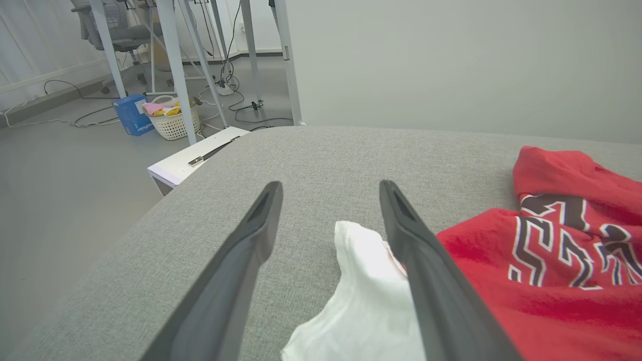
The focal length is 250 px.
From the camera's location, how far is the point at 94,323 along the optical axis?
0.630 feet

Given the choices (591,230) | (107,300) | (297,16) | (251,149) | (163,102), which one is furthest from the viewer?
(163,102)

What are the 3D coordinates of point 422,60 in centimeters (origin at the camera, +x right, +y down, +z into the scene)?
(22.7, -25.2, 54.4)

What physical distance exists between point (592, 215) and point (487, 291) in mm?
103

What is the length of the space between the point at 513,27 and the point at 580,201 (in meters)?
0.44

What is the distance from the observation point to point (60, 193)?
102.7 cm

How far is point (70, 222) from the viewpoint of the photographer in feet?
2.84

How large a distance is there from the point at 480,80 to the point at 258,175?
1.696ft

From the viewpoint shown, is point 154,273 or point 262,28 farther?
point 262,28

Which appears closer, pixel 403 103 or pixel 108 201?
pixel 403 103

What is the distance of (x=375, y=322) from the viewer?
0.17m

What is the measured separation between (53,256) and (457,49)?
1.29 metres

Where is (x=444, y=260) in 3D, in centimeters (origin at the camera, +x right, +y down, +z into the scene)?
(3.4, 2.5, 6.8)

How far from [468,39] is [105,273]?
0.69m

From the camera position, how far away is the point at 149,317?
191 mm

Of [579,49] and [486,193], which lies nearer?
[486,193]

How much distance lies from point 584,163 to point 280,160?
1.120ft

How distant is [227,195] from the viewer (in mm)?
306

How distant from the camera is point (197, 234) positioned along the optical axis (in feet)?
0.84

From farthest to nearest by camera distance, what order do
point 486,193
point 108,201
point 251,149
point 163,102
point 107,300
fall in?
point 163,102, point 108,201, point 251,149, point 486,193, point 107,300

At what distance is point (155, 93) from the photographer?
196.4cm

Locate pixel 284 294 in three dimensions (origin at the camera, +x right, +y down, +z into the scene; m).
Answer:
(-0.029, 0.097, 0.194)

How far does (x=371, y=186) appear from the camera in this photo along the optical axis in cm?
28.4
